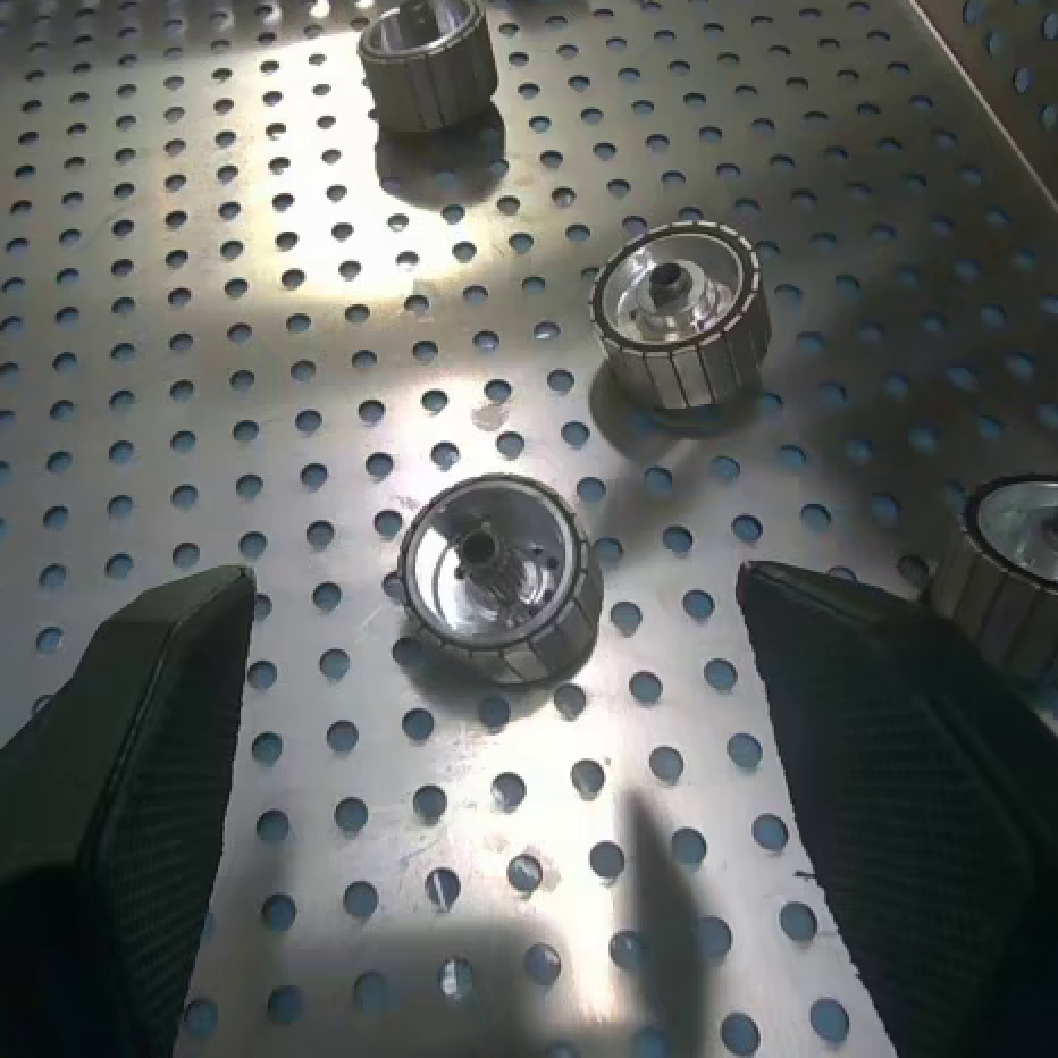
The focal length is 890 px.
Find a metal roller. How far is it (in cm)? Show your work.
Position in the image: (1031, 571)
Endpoints: (1027, 475), (1027, 679)
Apparent size = 679 − 475 = 204 px
Physical size ≈ 3.7 cm
Distance = focal length × physical size ÷ apparent size = 890 × 3.7 ÷ 204 = 16.1 cm
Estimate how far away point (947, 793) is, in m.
0.07
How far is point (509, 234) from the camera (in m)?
0.23
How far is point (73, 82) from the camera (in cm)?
27.7
